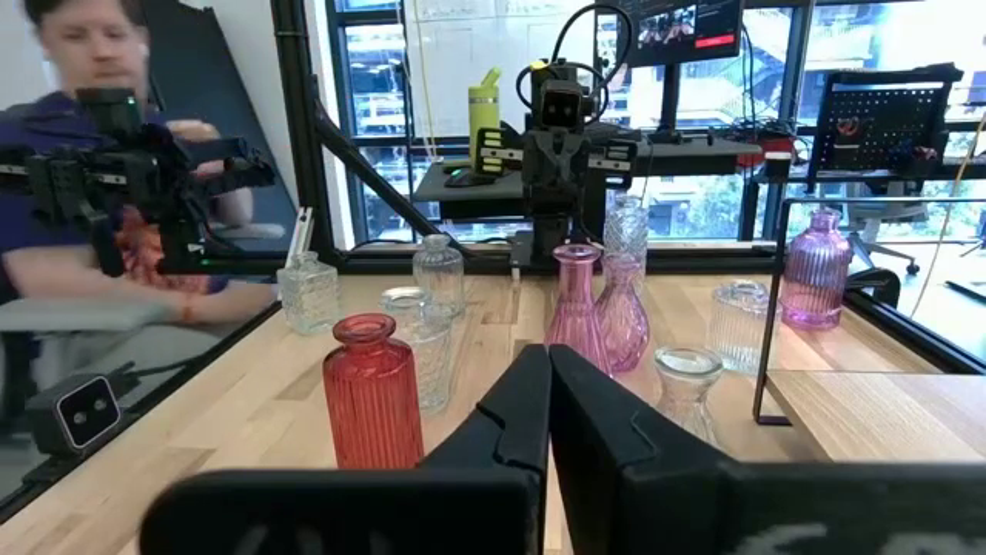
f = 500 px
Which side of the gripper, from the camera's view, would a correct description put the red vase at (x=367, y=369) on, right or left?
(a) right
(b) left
b

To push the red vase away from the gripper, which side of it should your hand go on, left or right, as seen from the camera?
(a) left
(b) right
b

